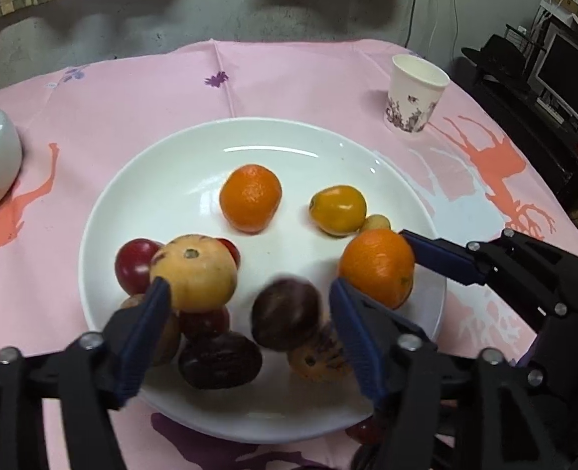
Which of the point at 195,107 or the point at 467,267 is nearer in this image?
the point at 467,267

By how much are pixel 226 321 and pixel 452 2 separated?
132.8 centimetres

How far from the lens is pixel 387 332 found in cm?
8.9

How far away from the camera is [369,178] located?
26.2 centimetres

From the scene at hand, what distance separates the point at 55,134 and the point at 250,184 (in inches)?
9.61

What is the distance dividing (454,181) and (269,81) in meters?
0.253

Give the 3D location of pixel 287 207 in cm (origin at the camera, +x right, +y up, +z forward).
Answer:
(-0.1, 2.3, 24.9)

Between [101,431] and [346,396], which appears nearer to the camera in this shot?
[101,431]

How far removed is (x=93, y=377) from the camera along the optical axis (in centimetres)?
6.0

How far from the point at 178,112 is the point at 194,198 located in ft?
0.405

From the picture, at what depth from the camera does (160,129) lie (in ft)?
0.909

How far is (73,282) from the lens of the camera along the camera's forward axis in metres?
0.179

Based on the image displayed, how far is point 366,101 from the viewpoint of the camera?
36.2cm

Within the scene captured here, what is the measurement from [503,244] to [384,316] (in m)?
0.103

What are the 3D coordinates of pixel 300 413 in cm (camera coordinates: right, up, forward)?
(0.9, -10.0, 15.1)

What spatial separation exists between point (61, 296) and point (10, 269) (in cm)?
6.2

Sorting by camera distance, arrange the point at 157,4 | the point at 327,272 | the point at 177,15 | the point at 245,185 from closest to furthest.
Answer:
the point at 245,185, the point at 327,272, the point at 157,4, the point at 177,15

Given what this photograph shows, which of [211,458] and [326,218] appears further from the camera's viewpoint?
[326,218]

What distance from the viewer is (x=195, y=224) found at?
0.225 metres

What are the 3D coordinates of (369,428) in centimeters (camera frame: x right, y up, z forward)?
(5.0, -11.3, 14.8)

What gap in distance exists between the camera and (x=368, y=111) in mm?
350

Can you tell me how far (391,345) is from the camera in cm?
8.3

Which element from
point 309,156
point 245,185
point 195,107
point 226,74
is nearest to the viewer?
point 245,185
